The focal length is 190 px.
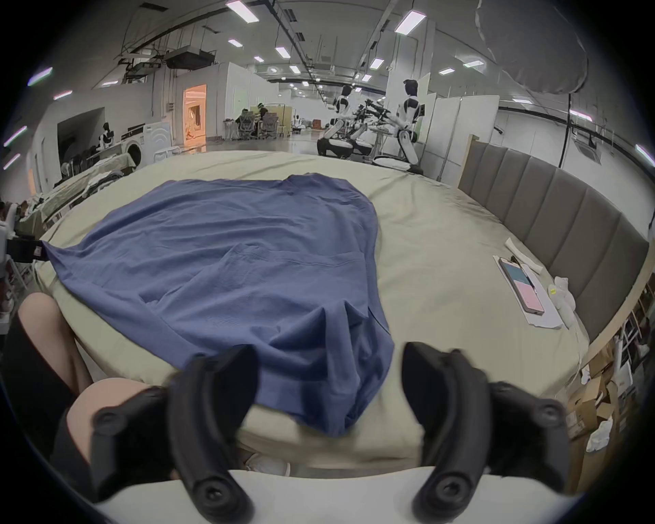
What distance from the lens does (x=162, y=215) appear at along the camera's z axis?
29.2 centimetres

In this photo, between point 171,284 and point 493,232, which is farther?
point 493,232

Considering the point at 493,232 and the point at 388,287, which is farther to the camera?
the point at 493,232

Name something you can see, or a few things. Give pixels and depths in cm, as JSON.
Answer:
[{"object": "shirt", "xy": [231, 266], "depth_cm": 21.3}]

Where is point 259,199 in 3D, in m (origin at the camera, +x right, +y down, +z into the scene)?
(-0.146, -0.135, 0.385)

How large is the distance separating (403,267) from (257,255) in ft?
0.673

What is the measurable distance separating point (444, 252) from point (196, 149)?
659.9 cm

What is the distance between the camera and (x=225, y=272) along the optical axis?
0.204m

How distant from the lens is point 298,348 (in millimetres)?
147

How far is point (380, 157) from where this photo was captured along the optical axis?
8.087ft

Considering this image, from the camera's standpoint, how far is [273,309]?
17.6 centimetres

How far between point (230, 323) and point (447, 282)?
29.1 centimetres

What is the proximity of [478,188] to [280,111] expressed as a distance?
26.049 ft

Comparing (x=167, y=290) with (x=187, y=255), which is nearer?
(x=167, y=290)

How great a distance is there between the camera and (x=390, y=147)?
4.776 metres

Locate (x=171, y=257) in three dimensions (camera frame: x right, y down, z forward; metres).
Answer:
(-0.211, -0.007, 0.208)

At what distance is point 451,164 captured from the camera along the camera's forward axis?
2537mm

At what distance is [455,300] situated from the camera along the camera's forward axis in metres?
0.232
